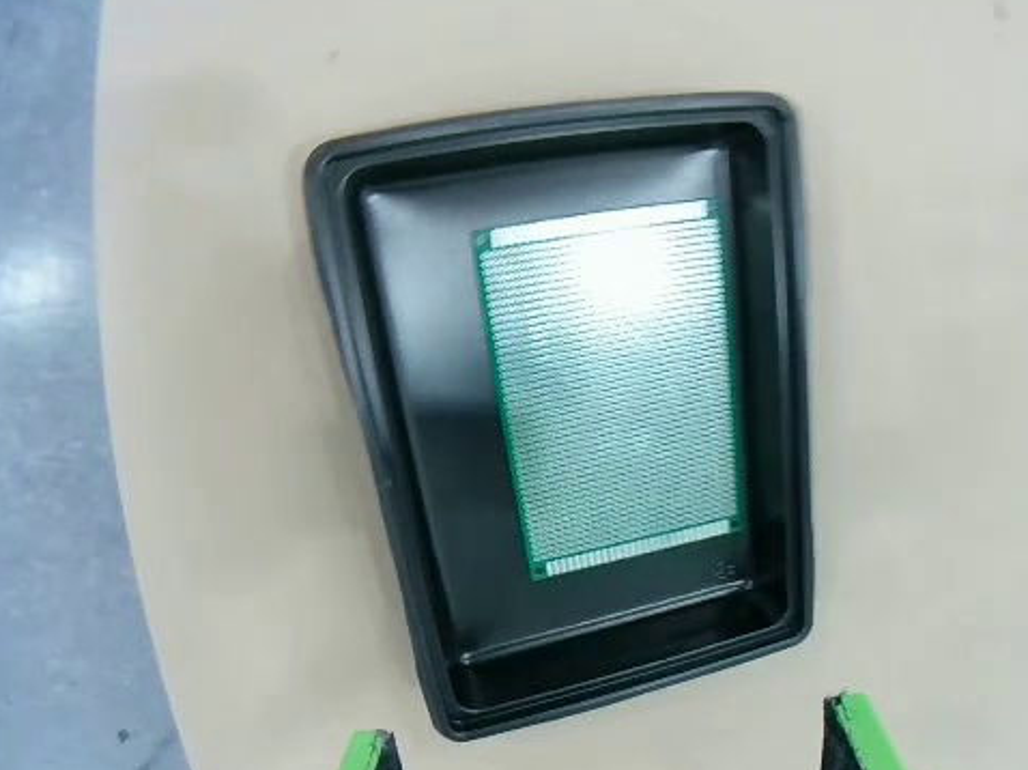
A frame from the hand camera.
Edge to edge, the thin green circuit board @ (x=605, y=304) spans 8 cm.
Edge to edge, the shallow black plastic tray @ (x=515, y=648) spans 13 cm.
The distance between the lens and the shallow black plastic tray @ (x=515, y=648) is 27 cm.
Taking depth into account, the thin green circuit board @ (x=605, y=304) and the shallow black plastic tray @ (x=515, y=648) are 12 cm apart.
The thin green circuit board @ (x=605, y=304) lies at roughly 24 cm from the camera.
